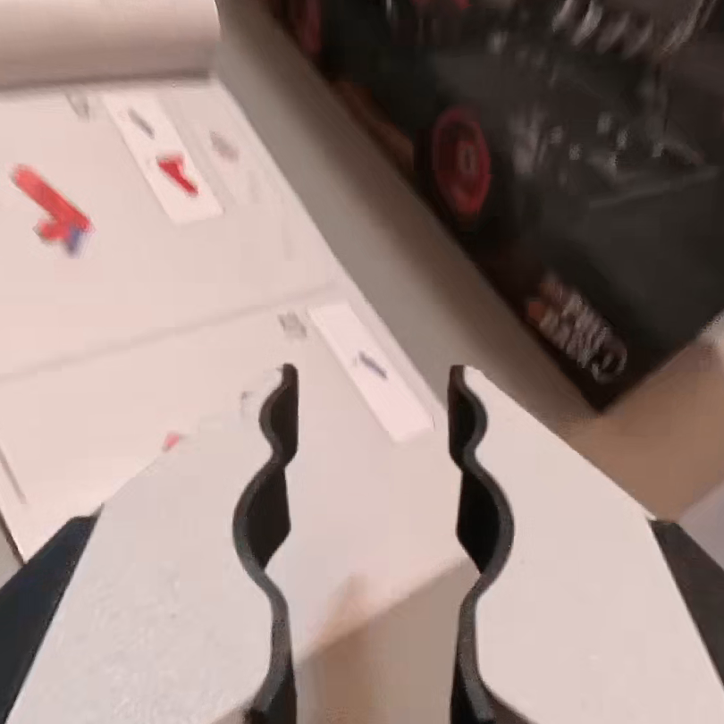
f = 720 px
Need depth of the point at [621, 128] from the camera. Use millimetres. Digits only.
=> 218
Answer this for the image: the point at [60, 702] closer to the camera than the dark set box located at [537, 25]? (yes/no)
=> yes
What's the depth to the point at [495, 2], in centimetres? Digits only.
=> 23.8
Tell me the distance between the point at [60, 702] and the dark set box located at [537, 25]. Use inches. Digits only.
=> 8.9
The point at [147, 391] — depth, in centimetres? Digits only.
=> 19.6
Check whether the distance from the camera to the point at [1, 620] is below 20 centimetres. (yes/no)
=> yes
